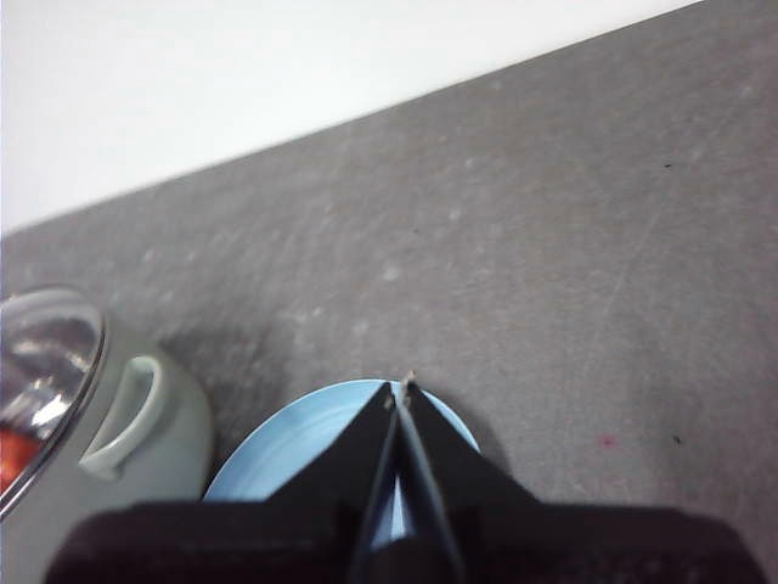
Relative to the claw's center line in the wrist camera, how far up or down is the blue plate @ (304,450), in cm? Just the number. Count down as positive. +17.9
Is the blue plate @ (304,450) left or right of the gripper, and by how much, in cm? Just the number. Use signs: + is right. -6.7
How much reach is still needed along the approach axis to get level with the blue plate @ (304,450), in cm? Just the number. 21.3
